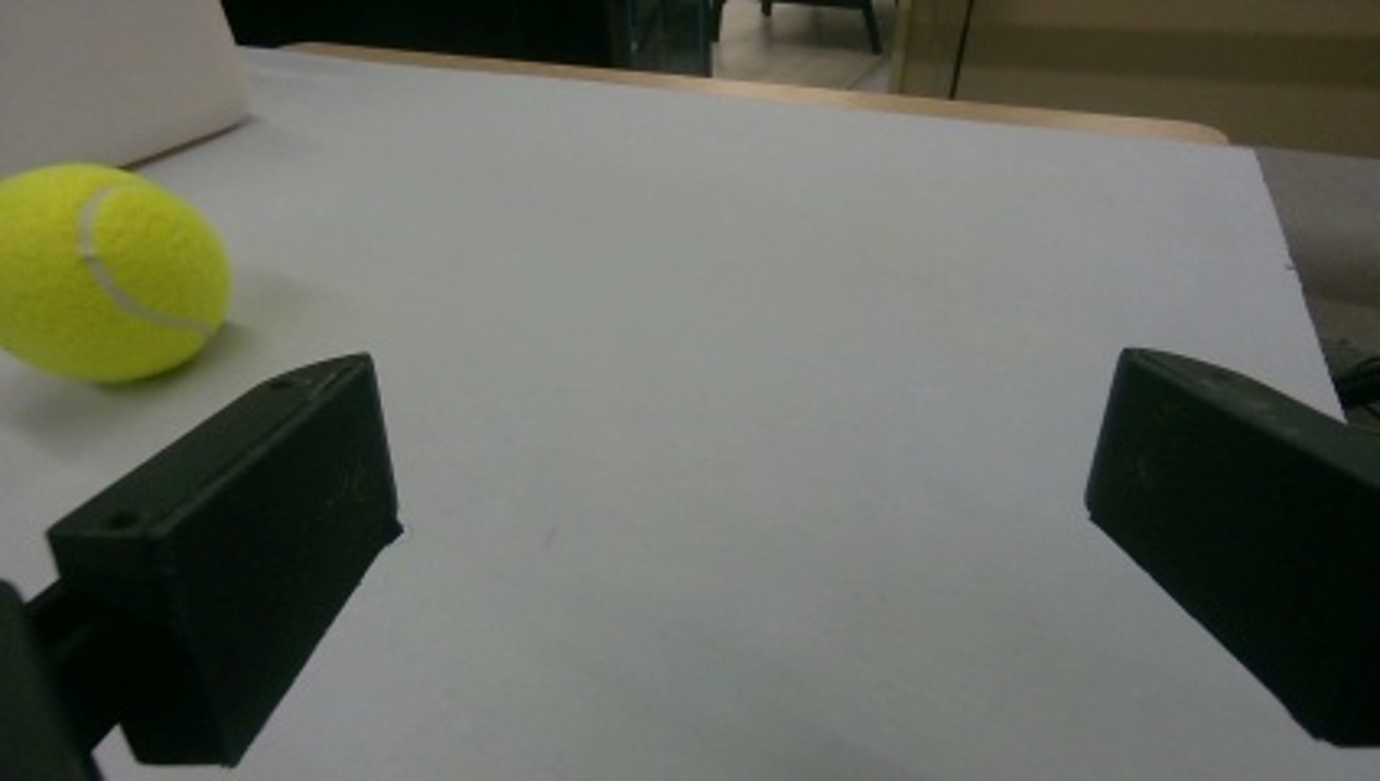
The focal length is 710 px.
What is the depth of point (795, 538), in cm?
16.6
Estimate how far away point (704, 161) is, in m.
0.352
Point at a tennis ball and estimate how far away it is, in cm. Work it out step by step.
Location: (112, 255)
Opposite edges: (115, 170), (115, 382)
Size in pixels = 382 - 170 = 212 px
True size ≈ 6.3 cm
Distance = focal length × true size / size in pixels = 710 × 6.3 / 212 = 21.1 cm
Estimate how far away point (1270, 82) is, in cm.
123.7
